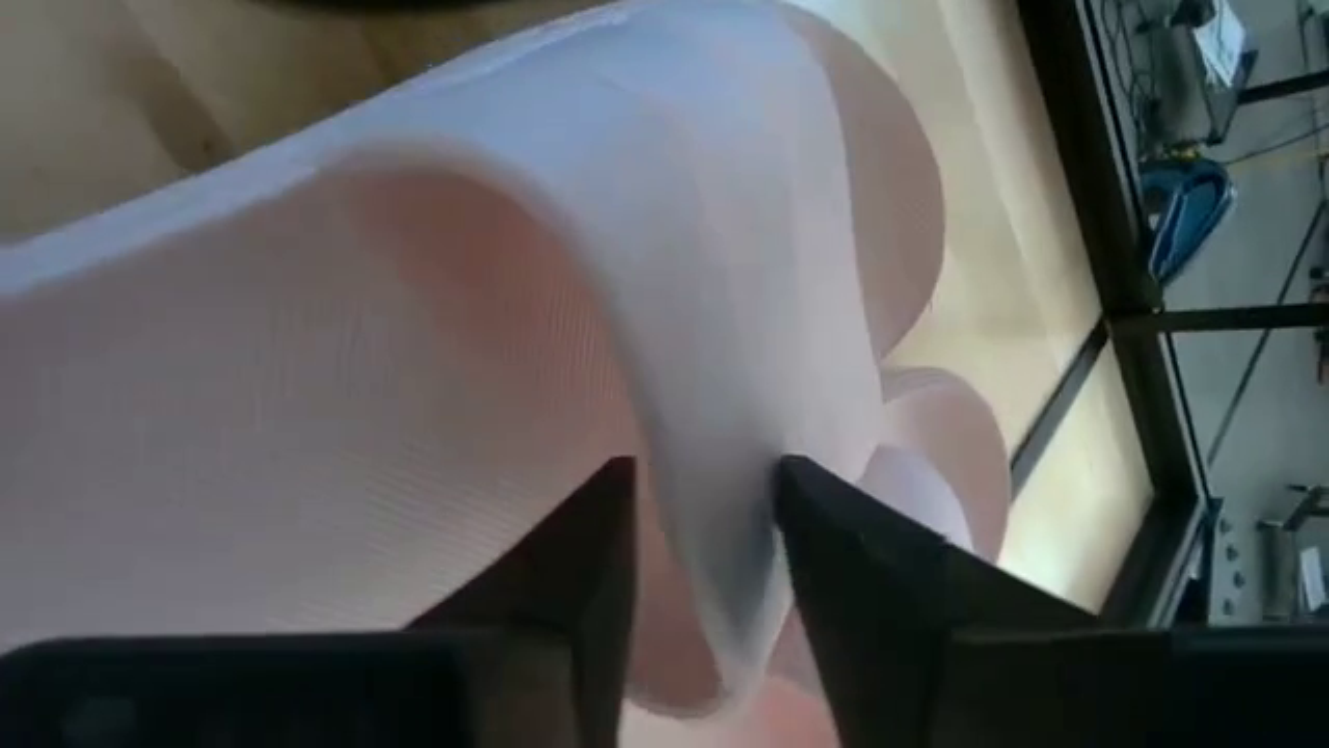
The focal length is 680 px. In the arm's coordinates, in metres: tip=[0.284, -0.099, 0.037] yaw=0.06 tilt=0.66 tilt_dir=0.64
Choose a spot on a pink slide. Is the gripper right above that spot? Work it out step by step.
Pink slide: at (667, 196)
Where the gripper would land: (727, 490)
Error right in the image ≈ -0.017 m
Error up in the image ≈ 0.043 m
Image right, in the arm's axes = (cos(yaw), sin(yaw)) = (cos(0.06), sin(0.06)) = (0.998, 0.060)
Image up, in the arm's axes = (-sin(yaw), cos(yaw)) = (-0.060, 0.998)
Move = error right × image right + error up × image up = -0.017 × (0.998, 0.060) + 0.043 × (-0.060, 0.998) = (-0.020, 0.042) m
Goal = tip + move = (0.284, -0.099) + (-0.020, 0.042) = (0.264, -0.057) m
Length of the move = √((-0.020)² + 0.042²) = 0.047 m
Lined up (within 0.02 m)? 0.047 ≥ 0.02, so no
